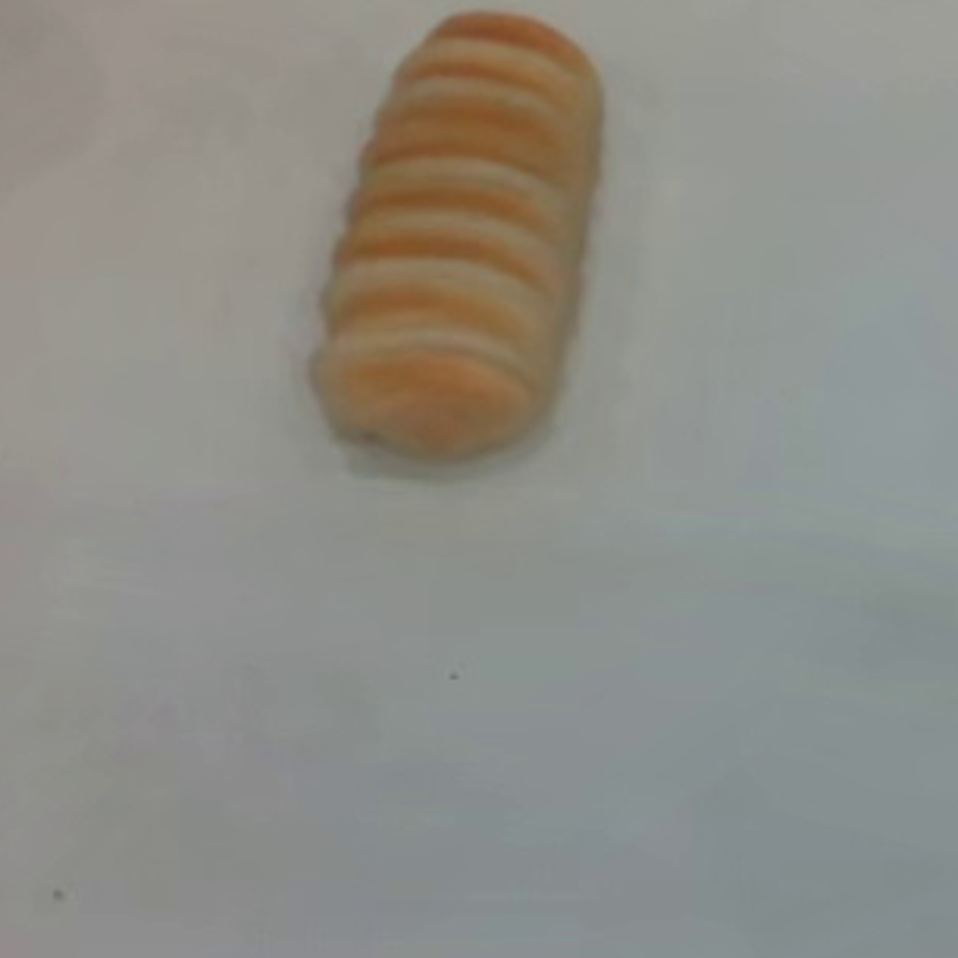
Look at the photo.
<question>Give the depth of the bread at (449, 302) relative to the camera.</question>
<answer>Approx. 49.3 cm</answer>
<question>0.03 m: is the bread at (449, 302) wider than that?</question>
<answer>Yes</answer>
